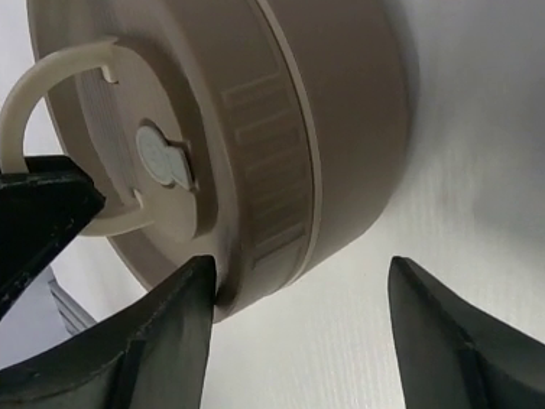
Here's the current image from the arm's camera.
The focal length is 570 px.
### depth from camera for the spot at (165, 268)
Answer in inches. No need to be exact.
7 inches

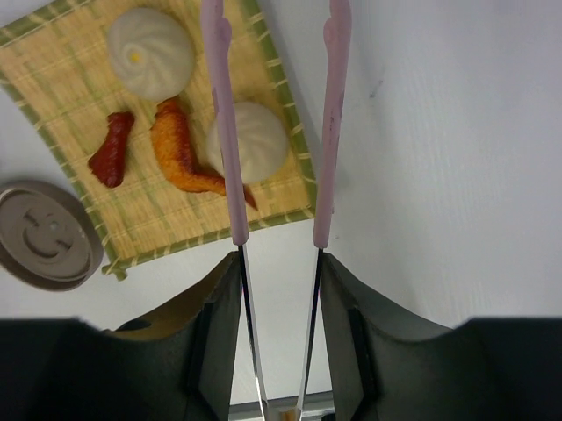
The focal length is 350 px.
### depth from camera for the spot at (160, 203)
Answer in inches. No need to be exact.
12 inches

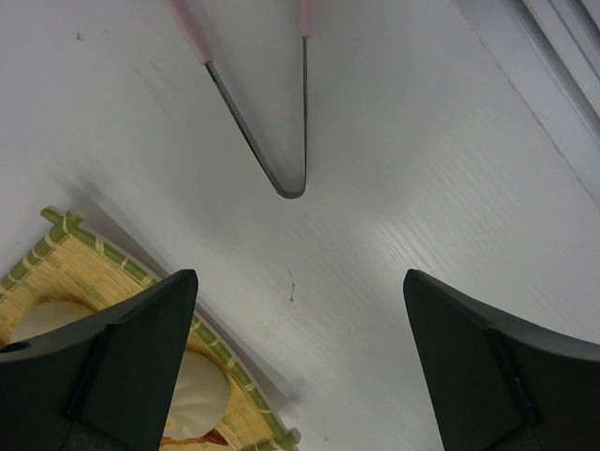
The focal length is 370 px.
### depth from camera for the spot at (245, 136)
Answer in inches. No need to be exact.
8 inches

